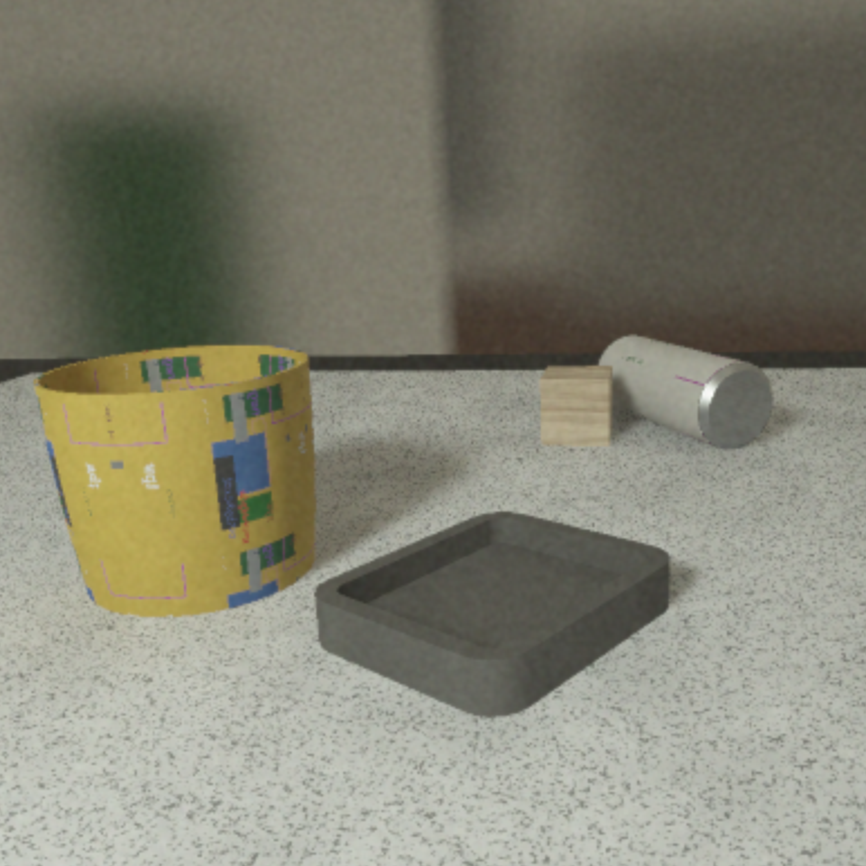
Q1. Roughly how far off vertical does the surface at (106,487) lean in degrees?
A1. Approximately 3°.

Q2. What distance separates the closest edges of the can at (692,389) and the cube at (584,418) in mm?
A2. Approximately 12 millimeters.

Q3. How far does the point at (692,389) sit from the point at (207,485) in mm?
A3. Approximately 308 millimeters.

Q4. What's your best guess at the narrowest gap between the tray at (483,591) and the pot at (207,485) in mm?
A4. Approximately 41 millimeters.

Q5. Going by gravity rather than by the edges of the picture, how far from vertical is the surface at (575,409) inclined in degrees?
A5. Approximately 0°.

